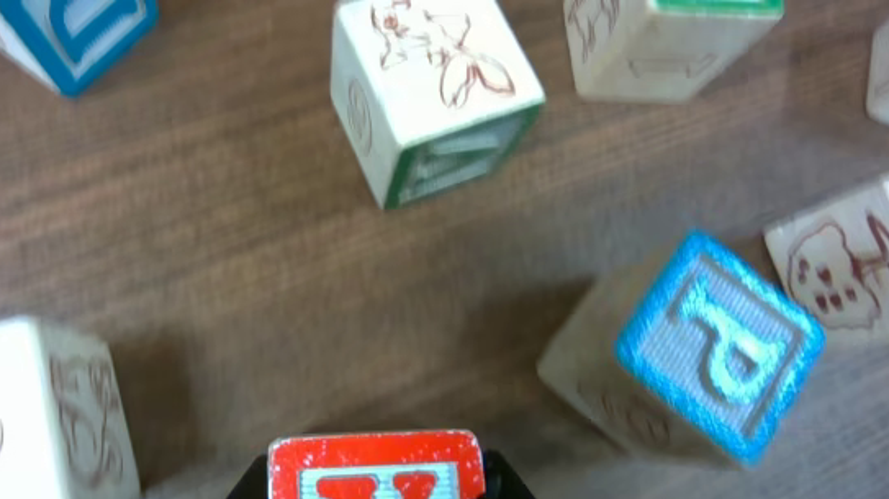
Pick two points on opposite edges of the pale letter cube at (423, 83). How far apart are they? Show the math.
Actual span ≈ 4.1 cm
Edge pixels: (339, 116), (519, 47)
Span in the image = √((519 − 339)² + (116 − 47)²) = 193 px
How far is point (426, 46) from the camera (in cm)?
9.7
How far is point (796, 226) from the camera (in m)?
0.12
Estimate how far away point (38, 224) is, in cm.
11.2
